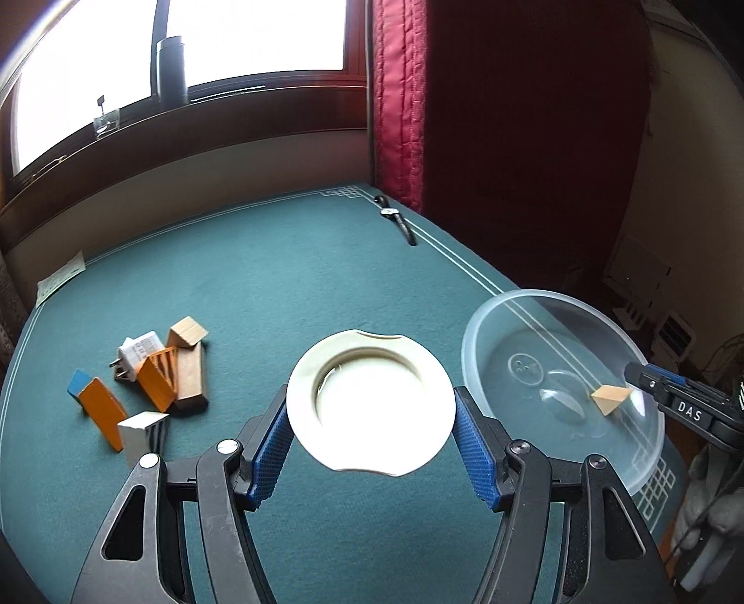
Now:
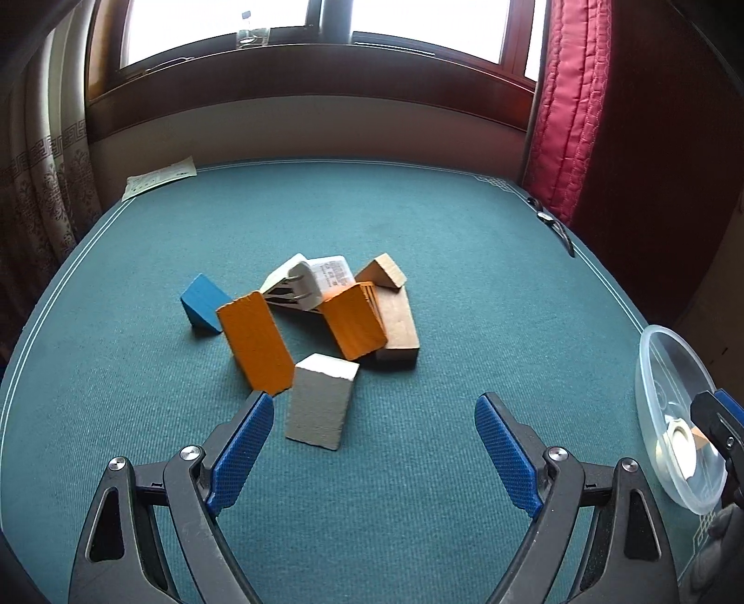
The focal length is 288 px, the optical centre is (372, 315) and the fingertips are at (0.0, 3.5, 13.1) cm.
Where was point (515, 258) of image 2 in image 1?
[332, 272]
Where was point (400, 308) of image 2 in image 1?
[193, 363]
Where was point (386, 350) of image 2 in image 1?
[179, 400]
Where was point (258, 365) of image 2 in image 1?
[107, 428]
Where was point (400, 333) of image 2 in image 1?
[189, 385]
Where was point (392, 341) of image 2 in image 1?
[182, 393]
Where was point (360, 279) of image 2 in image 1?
[168, 346]
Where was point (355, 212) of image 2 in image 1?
[189, 276]
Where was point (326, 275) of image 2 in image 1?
[136, 353]
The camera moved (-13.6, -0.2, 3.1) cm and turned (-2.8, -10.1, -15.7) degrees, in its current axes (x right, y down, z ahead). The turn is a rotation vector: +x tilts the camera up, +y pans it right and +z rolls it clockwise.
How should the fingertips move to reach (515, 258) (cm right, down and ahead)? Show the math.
In image 1: (332, 272)
Lens distortion: too large to triangulate
Depth by eye ~ 29.5 cm
Right of the camera ~ 16.4 cm
Down from the camera ~ -6.6 cm
From the fingertips = (right, down, depth) - fingertips = (16.4, -6.6, 29.5) - (0.0, 3.5, 13.1) = (16.4, -10.1, 16.4) cm
Between the fingers? no
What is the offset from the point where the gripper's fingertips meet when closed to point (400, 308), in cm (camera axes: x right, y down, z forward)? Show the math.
In image 1: (193, 363)
Lens distortion: too large to triangulate
Depth by eye ~ 19.7 cm
Right of the camera = (x - centre x) * depth / focal length = (400 - 372) * 19.7 / 288 = 1.9 cm
Down from the camera = (y - centre y) * depth / focal length = (308 - 315) * 19.7 / 288 = -0.5 cm
From the fingertips = (right, down, depth) - fingertips = (1.9, -0.5, 19.7) - (0.0, 3.5, 13.1) = (1.9, -4.0, 6.6) cm
Between the fingers? no
